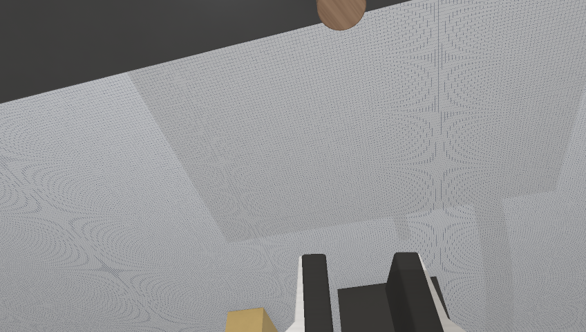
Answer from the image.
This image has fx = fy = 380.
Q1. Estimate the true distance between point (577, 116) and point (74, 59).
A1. Approx. 1.70 m.

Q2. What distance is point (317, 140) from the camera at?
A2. Approx. 1.54 m.

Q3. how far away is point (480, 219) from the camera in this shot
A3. Approx. 1.86 m.

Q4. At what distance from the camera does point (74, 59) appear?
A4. Approx. 0.41 m.

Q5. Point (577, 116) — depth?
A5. Approx. 1.46 m.

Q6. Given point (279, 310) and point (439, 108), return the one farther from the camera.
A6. Point (279, 310).

